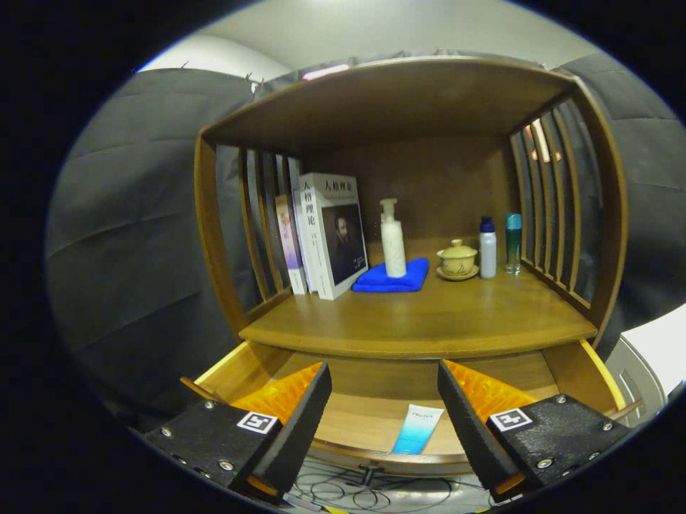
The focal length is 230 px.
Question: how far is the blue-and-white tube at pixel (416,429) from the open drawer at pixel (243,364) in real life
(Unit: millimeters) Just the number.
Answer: 282

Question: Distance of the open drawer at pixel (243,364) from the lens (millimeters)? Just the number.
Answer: 320

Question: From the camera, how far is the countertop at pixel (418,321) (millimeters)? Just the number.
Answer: 307

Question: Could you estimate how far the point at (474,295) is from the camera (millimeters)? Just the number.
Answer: 345

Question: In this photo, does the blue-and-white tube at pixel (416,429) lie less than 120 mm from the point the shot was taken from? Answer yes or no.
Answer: no

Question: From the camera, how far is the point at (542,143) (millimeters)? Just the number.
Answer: 242

